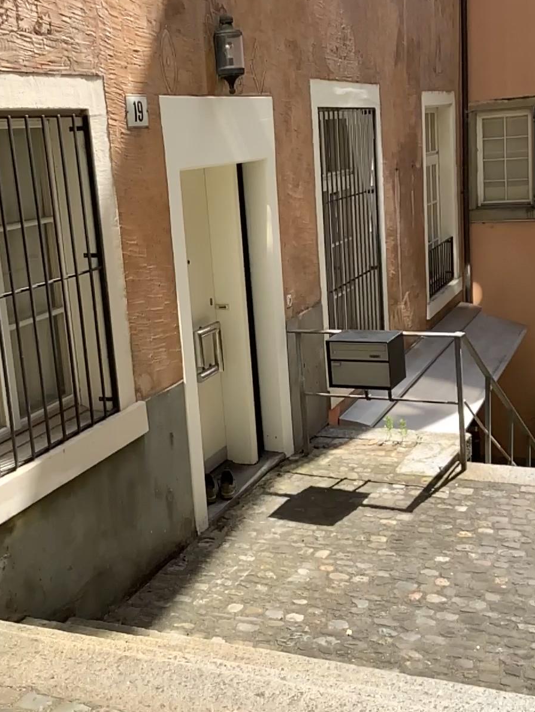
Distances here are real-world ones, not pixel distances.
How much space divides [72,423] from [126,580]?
863mm

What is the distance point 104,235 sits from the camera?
460 centimetres

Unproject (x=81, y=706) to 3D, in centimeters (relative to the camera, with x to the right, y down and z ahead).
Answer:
(-52, 99, 272)

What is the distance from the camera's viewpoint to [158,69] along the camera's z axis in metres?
4.82

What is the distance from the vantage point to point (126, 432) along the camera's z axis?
15.1 feet

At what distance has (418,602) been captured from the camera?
14.6 ft

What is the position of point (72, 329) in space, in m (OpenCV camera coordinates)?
(-0.96, -0.13, 4.67)

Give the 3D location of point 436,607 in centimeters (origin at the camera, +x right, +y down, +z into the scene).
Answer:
(76, 114, 439)

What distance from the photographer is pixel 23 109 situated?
4065 millimetres

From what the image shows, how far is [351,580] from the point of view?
4724 mm

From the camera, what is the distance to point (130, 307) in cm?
472

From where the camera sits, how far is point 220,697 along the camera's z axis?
8.84 ft

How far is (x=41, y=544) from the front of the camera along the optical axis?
4.06 meters
